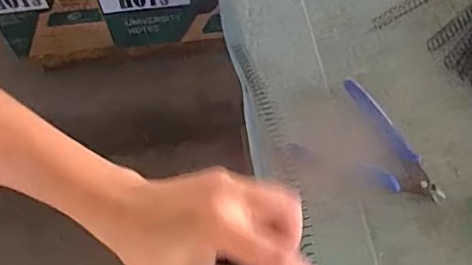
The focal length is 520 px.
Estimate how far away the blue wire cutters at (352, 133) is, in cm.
41.3
